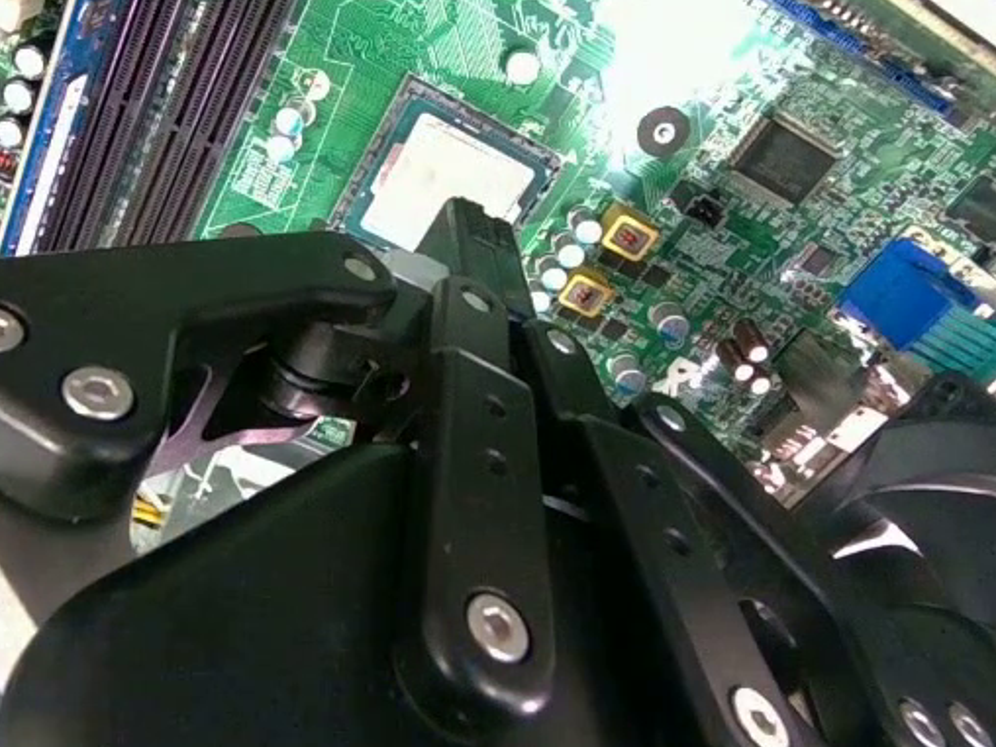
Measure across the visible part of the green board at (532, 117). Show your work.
True size: about 15.3 cm
Edges: (301, 12), (859, 267)
Size in pixels = sqrt((859 - 301)^2 + (267 - 12)^2) = 614 px
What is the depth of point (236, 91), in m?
0.174
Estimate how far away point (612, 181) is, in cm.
19.0
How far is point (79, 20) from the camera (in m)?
0.145
